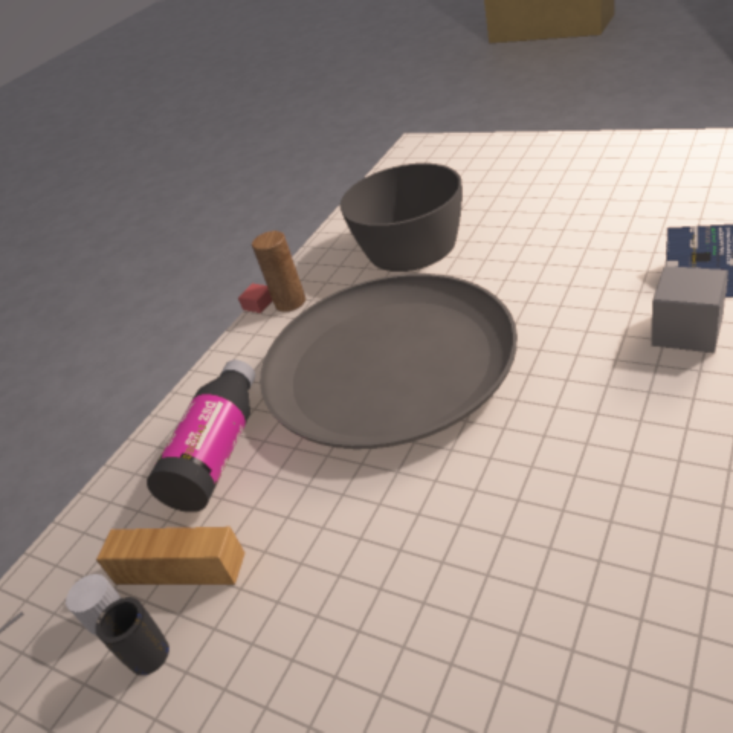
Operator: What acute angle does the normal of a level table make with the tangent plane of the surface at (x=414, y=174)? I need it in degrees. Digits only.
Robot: 8
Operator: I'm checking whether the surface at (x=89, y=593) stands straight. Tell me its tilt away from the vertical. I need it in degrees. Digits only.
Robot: 90
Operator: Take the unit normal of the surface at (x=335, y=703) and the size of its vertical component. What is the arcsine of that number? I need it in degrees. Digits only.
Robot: 90
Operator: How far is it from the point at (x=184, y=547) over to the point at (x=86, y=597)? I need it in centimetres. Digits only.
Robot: 7.3
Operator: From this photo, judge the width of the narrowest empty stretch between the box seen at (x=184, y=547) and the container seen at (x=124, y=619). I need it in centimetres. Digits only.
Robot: 3.8
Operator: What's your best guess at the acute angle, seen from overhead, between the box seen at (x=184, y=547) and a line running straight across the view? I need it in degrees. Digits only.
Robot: 8
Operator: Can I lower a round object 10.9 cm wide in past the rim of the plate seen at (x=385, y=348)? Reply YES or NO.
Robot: YES
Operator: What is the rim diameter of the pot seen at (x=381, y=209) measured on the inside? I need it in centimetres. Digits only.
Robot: 12.8
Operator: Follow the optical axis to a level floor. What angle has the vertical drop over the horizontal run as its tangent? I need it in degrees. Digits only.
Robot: 39
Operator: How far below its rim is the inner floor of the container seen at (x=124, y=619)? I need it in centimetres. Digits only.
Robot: 4.1
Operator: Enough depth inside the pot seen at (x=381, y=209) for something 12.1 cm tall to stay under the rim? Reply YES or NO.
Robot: NO
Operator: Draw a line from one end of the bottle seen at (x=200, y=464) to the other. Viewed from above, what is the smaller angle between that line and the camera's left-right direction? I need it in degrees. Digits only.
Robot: 77
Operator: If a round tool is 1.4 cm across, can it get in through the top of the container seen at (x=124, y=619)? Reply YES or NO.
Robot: YES
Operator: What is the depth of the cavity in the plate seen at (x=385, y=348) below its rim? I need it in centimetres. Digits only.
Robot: 1.8
